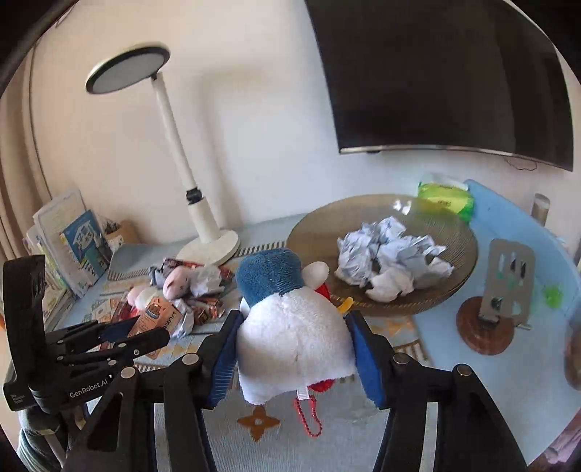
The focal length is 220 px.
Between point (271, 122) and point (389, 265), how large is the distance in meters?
0.38

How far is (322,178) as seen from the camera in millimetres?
491

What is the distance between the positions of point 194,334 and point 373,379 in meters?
0.30

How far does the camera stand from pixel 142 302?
0.31m

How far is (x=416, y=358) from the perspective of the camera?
20.0 centimetres

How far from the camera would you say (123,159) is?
44.2 cm

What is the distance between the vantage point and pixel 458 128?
11.95 inches

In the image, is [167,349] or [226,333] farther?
[167,349]

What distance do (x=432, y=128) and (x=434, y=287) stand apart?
0.997ft

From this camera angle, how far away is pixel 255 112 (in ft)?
1.33

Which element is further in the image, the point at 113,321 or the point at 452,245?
the point at 113,321

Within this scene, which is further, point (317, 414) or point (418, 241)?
point (418, 241)

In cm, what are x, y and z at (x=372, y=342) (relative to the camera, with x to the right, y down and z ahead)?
(3.2, 3.5, 8.3)

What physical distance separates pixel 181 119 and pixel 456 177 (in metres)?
0.71

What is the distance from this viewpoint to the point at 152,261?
53.0 centimetres

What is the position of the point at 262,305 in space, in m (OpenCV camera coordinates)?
(-0.015, 0.023, 0.106)

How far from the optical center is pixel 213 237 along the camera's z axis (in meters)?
0.50
